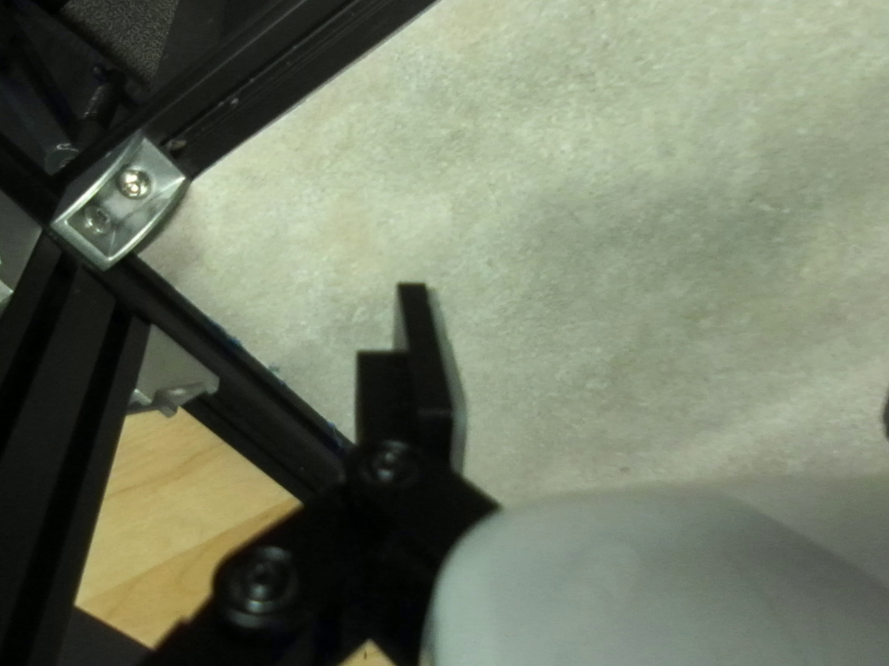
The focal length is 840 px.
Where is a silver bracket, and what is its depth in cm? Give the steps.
Location: (121, 196)
Edge pixels: (72, 244), (166, 157)
Apparent span = √((166 - 72)² + (244 - 157)²) = 128 px
Physical span ≈ 3.4 cm
Depth = focal length × physical span / apparent span = 840 × 3.4 / 128 = 22.3 cm
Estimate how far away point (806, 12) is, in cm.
20.4
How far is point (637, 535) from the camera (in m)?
0.076
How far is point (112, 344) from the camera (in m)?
0.219
